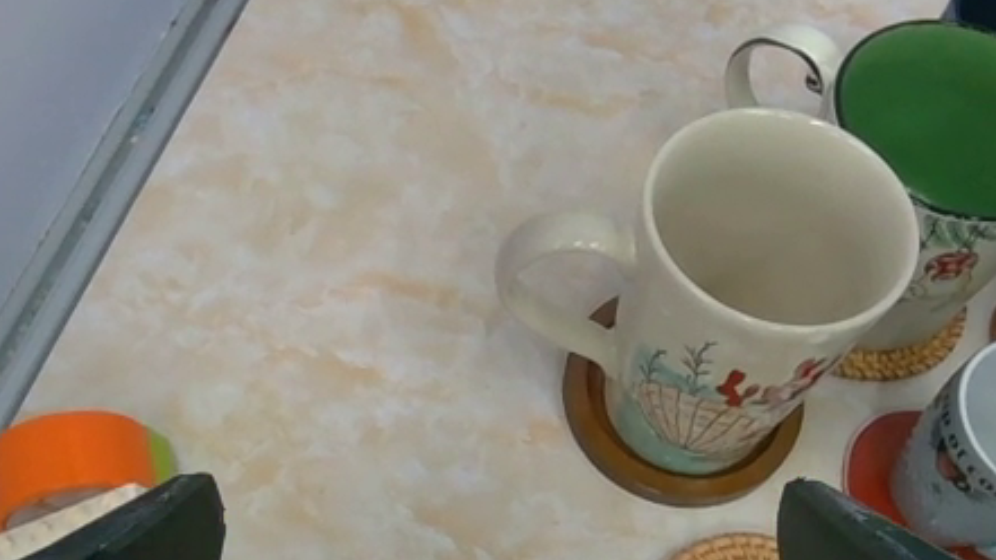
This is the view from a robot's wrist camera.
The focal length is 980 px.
If a curtain were drawn across the photo starting from the left edge, would the orange tape roll be hidden before the centre is?
Options: no | yes
-> yes
To put the orange tape roll dead centre, is aiming the camera a bit more to the right the correct fix?
Options: yes | no
-> no
One person says the green cup @ 967,132 is left of the cream cup @ 750,278 in the camera view; another says right. Which word did the correct person use: right or left?
Options: left | right
-> right
Along the camera's left-right direction, which way would the green cup @ 967,132 have to move to get closer to the cream cup @ 750,278: right or left?
Options: left | right
-> left
If you crop this photo from the bottom edge upward, is the green cup @ 967,132 the last of the two to be cut away, compared with the orange tape roll?
Options: no | yes
-> yes
